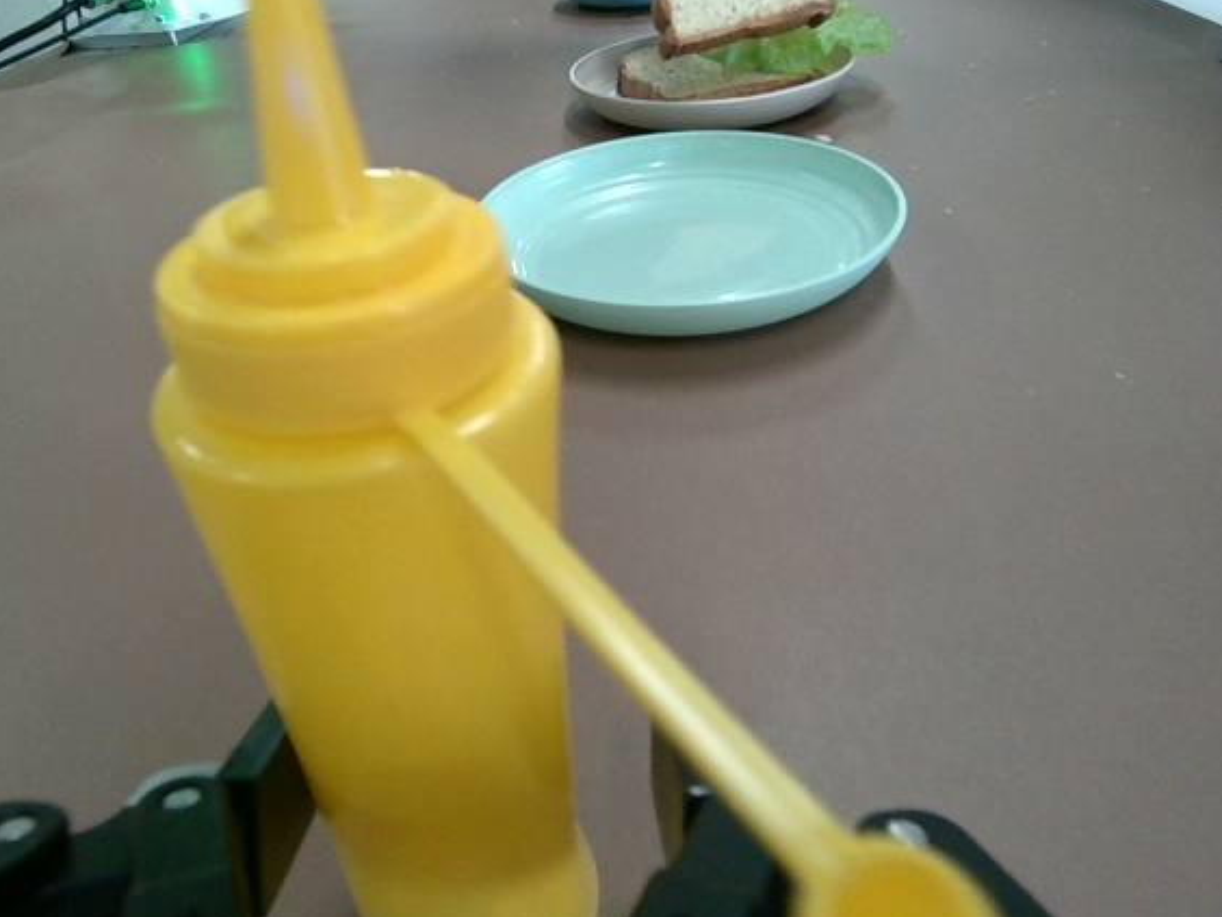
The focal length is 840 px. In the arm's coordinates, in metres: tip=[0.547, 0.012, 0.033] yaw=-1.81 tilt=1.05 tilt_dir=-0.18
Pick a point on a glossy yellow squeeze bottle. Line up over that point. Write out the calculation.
Glossy yellow squeeze bottle: at (339, 302)
Going straight down, the gripper lands at: (523, 825)
Offset right in the picture ≈ 0.004 m
Offset up in the picture ≈ -0.030 m, ignoring height (the point only appears above the landing spot because of the viewpoint)
Picture right, in the arm's axes = (cos(yaw), sin(yaw)) = (cos(-1.81), sin(-1.81)) = (-0.237, -0.972)
Picture up, in the arm's axes = (-sin(yaw), cos(yaw)) = (0.972, -0.237)
Move = offset right × picture right + offset up × picture up = 0.004 × (-0.237, -0.972) + (-0.030) × (0.972, -0.237) = (-0.030, 0.003) m
Target = tip + move = (0.547, 0.012) + (-0.030, 0.003) = (0.517, 0.015) m
Distance to move = √((-0.030)² + 0.003²) = 0.030 m
Lined up to begin with (within 0.02 m)? 0.030 ≥ 0.02, so no
